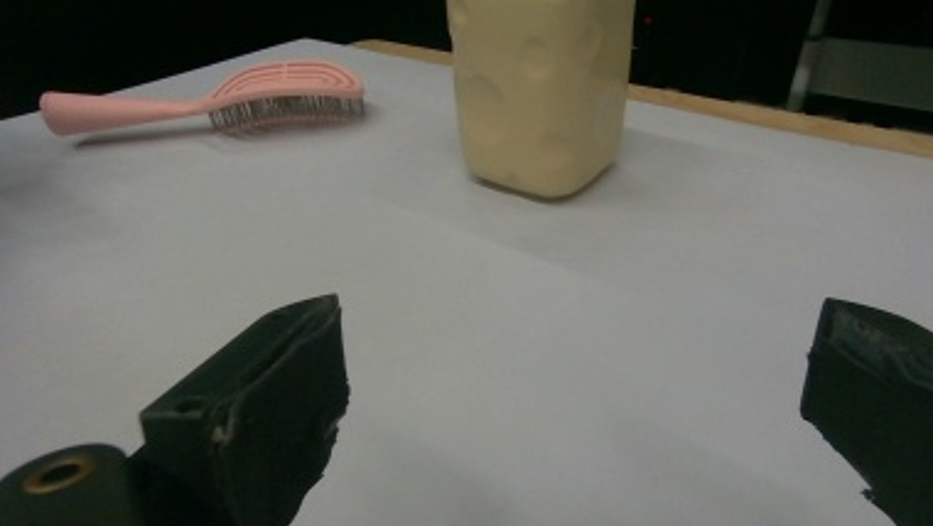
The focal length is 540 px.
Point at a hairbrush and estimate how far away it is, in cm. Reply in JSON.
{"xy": [246, 97], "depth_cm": 39.0}
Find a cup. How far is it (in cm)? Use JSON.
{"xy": [543, 92], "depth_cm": 26.9}
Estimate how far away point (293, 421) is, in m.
0.072
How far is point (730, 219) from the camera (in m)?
0.294
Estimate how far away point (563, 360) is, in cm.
21.6
